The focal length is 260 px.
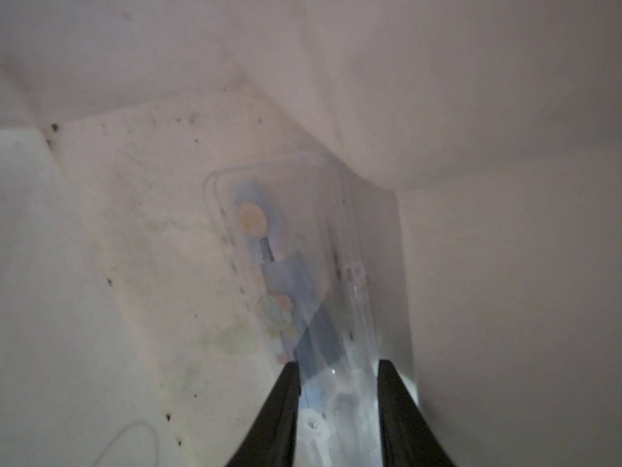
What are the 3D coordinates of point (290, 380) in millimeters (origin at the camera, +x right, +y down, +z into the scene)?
(-6, 44, 85)

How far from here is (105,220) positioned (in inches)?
4.53

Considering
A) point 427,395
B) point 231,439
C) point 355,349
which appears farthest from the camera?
point 231,439

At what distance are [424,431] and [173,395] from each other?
0.128 metres

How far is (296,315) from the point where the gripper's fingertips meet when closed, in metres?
0.029

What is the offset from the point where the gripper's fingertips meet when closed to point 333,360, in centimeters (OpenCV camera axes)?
(0.3, 0.2, 1.9)

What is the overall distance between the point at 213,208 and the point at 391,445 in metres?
0.096

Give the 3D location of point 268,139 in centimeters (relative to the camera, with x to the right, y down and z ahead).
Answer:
(-1.4, -3.1, 9.2)

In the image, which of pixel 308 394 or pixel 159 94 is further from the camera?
pixel 308 394

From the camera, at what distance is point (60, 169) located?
4.25 inches

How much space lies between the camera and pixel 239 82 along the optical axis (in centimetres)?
9.0

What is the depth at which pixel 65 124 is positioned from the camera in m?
0.102

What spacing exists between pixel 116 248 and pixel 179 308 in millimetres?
36

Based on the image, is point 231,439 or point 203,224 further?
point 231,439

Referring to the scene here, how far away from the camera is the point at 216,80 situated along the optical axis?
9.0cm

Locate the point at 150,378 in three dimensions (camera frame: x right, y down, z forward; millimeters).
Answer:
(-81, 68, 139)

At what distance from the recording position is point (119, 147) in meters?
0.104

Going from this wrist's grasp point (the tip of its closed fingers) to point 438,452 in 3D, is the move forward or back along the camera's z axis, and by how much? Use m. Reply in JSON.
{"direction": "back", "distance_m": 0.037}

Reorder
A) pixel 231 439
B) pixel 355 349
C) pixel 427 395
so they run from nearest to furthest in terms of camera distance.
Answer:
pixel 427 395 → pixel 355 349 → pixel 231 439

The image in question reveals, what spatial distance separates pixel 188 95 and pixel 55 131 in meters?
0.053

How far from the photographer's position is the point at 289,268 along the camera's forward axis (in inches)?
4.31

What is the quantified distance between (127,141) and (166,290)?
60 millimetres

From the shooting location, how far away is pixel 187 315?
12.6 cm

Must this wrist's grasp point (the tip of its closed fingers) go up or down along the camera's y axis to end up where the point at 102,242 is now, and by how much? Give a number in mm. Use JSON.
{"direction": "up", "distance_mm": 46}

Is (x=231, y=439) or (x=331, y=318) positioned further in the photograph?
(x=231, y=439)

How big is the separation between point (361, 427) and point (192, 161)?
0.126 m

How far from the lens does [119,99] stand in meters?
0.096
